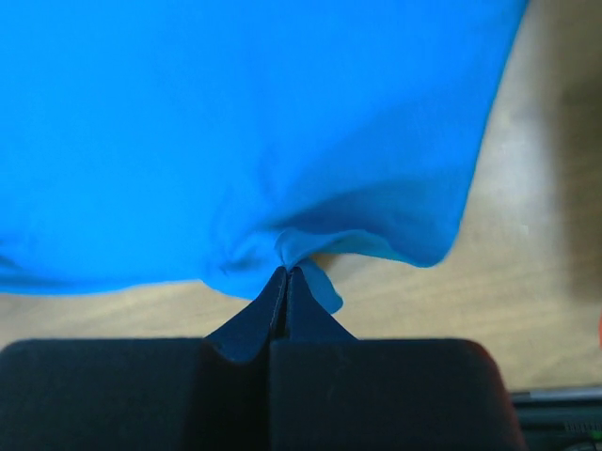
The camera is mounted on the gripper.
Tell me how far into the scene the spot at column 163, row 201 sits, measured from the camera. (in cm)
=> Maybe 29.8 centimetres.
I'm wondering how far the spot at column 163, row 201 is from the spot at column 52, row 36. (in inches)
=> That's roughly 5.6 inches.
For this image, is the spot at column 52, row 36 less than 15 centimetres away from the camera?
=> no
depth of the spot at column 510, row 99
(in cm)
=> The depth is 19.7 centimetres.
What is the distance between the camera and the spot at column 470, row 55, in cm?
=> The spot at column 470, row 55 sits about 19.1 centimetres away.
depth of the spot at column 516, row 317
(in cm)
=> About 24.4 centimetres.
